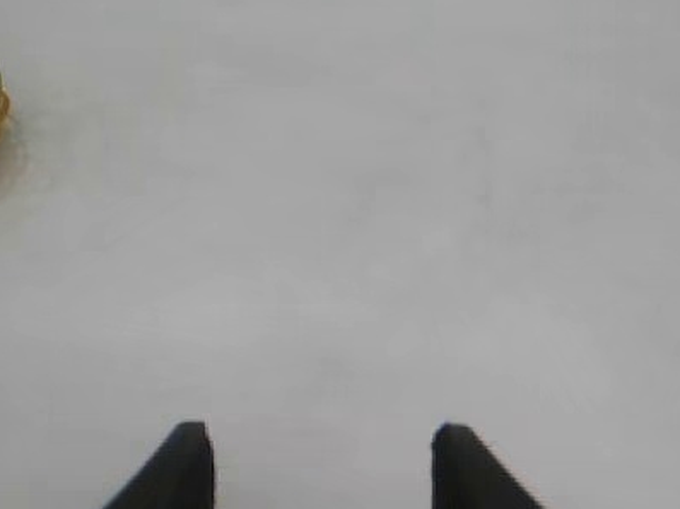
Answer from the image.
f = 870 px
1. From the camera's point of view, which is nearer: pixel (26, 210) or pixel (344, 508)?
pixel (344, 508)
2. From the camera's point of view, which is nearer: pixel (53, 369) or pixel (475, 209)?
pixel (53, 369)
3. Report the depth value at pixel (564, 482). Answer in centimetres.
35.4 cm
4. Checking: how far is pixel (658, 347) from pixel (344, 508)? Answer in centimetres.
16.5 cm
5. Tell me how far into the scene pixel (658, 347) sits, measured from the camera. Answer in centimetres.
40.2 cm
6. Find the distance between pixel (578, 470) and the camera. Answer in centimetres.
35.8 cm
